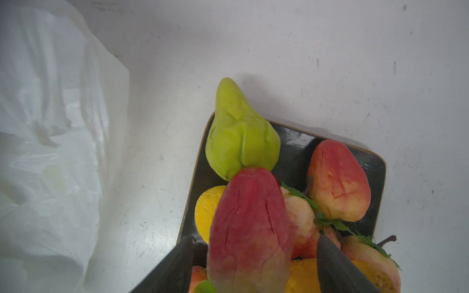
<question>Need depth of the fruit @ 337,182 from the camera. Report lengths in mm. Leave out the unit.</question>
<answer>145</answer>
<question>Along whichever side is longest, how long is the fruit @ 337,182? Report lengths in mm. Leave out the unit.</question>
<answer>68</answer>
<question>Camera-wise, the red fruit @ 250,228 or the dark plate @ 294,150, which is closer?</question>
<answer>red fruit</answer>
